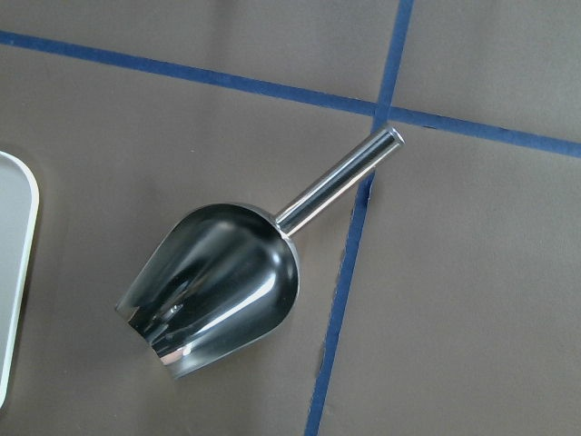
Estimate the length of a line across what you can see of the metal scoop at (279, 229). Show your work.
Real span ≈ 23.2 cm
Endpoints: (149, 343), (394, 129)
Apparent span = √((394 - 149)² + (343 - 129)²) = 325 px
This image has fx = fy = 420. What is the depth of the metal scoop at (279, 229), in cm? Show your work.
Distance = focal length · real span / apparent span = 420 · 23.2 / 325 = 30.0 cm
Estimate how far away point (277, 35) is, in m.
0.309
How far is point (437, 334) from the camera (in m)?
0.314
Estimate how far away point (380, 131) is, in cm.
25.4
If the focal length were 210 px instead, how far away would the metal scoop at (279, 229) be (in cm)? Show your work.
Distance = focal length · real span / apparent span = 210 · 23.2 / 325 = 15.0 cm
